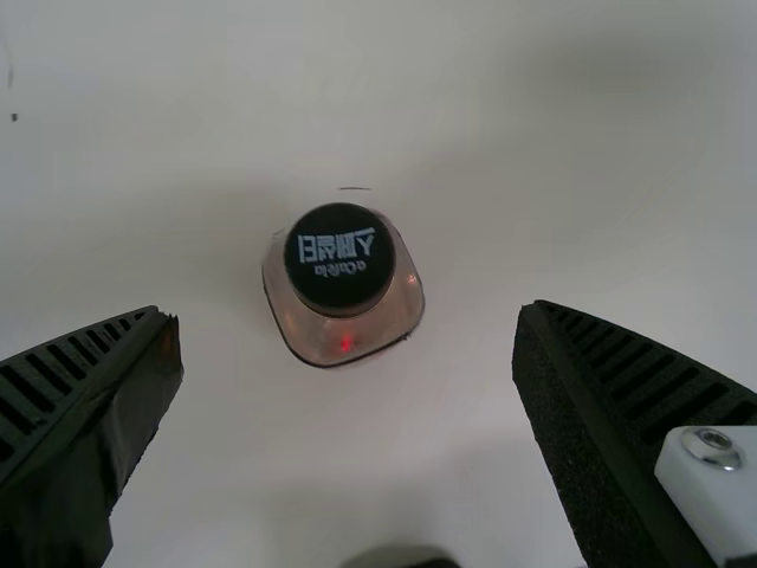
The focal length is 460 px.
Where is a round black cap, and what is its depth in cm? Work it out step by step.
Location: (340, 247)
Opposite edges: (329, 204), (350, 309)
Size in pixels = √((350 - 329)² + (309 - 204)²) = 107 px
True size ≈ 3.8 cm
Distance = focal length · true size / size in pixels = 460 · 3.8 / 107 = 16.3 cm
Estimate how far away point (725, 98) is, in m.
0.38
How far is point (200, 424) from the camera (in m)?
0.30
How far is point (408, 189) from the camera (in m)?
0.34
